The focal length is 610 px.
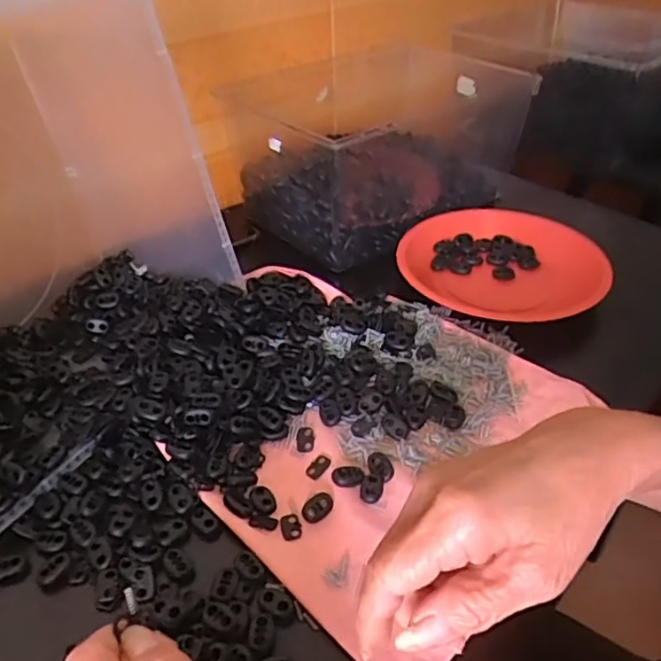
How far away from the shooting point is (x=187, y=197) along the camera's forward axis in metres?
0.546

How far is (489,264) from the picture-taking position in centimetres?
62.5

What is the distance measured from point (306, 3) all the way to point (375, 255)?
306mm

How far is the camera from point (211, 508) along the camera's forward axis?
0.391 meters

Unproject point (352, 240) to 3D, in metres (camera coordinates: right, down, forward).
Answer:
(0.022, -0.090, 0.607)

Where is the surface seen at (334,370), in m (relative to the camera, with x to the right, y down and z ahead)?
(0.003, 0.031, 0.476)

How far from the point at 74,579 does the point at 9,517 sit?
2.41 inches

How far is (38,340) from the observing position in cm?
50.8

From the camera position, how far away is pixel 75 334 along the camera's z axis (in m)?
0.528

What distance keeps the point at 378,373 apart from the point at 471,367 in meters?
0.079

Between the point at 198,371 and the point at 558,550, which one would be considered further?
the point at 198,371

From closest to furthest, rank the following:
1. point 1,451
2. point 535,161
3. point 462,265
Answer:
1. point 1,451
2. point 462,265
3. point 535,161

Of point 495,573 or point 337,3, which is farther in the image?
point 337,3

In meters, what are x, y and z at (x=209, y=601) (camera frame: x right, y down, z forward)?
(-0.068, 0.153, 0.344)

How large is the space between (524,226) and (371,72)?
0.333 metres

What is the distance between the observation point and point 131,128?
507 millimetres

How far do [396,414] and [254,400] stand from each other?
10.6 centimetres

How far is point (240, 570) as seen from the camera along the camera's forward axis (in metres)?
0.360

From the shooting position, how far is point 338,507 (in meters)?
0.395

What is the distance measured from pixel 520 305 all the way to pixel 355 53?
0.414m

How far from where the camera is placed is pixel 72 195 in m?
0.555

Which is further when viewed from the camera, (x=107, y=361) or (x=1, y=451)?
(x=107, y=361)

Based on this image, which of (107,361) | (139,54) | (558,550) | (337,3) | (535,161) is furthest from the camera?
(535,161)
